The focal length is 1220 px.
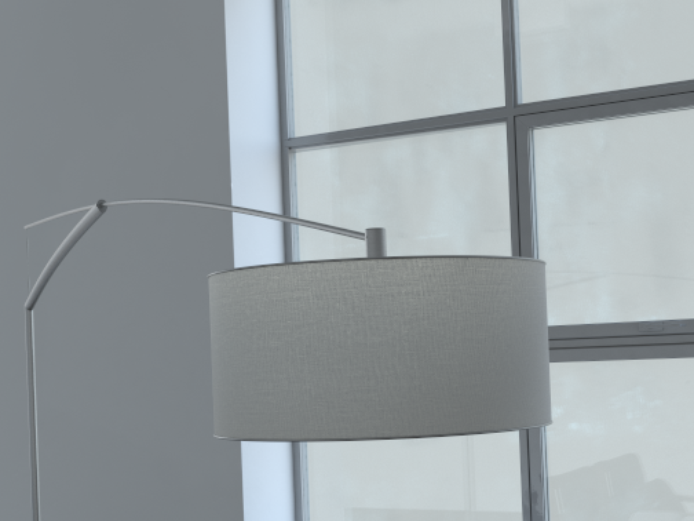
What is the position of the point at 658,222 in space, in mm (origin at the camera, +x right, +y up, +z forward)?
(4560, 551, 17808)

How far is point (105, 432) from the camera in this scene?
4441mm

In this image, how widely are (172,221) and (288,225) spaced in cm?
42

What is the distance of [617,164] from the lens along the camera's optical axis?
1836 cm

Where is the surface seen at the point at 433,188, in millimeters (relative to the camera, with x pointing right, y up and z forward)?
(1210, 1009, 17225)

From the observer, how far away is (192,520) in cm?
423

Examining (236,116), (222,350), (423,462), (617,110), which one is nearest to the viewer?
(222,350)

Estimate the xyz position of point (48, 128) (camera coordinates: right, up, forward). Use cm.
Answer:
(-111, 49, 464)

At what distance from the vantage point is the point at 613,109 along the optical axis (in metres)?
3.89

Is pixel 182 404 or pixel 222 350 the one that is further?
pixel 182 404

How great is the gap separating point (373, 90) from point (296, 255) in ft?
19.5

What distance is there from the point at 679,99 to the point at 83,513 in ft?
8.37

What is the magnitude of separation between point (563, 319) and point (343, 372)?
54.6 ft

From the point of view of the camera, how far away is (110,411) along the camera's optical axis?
4.44 meters

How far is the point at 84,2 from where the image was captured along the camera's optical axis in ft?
15.0

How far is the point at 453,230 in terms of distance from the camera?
55.0 feet

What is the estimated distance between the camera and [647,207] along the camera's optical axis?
18067mm

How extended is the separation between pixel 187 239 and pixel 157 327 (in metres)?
0.34

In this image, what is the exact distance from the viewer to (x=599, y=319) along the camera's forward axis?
17.3 meters

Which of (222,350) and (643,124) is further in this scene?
(643,124)

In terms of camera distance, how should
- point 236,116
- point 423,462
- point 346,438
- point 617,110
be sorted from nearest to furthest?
point 346,438 → point 617,110 → point 236,116 → point 423,462

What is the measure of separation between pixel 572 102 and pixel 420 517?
41.3 feet

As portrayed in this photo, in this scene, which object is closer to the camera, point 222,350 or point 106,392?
point 222,350
